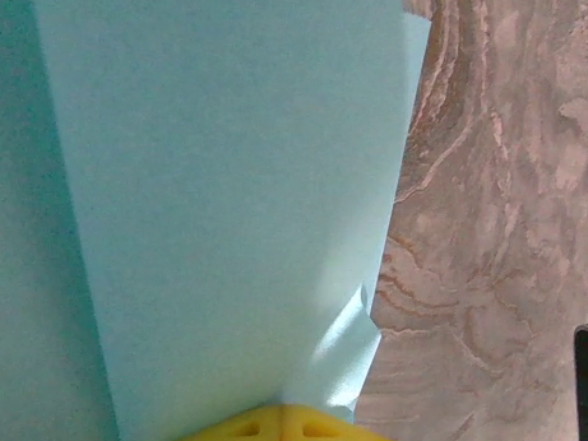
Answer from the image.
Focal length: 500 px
<question>Of pixel x=392, y=408 and the paper at x=213, y=170, is the latter farther from the camera?</question>
<answer>no</answer>
<question>Estimate depth: pixel x=158, y=151. Measure in centimetres. Tell me briefly.</question>
<answer>Pixel x=158, y=151 sits about 6 cm away.</answer>
<question>So which is further, pixel x=38, y=404 or pixel x=439, y=110? Tell me briefly.</question>
<answer>Probably pixel x=439, y=110.</answer>
<question>Pixel x=212, y=124: more than 10 cm from the lens or not?</question>
<answer>no</answer>
<question>How far away does pixel x=139, y=391 sit from the point where this was shot in centimetres? Tell me briefly.</question>
<answer>The depth is 7 cm.</answer>
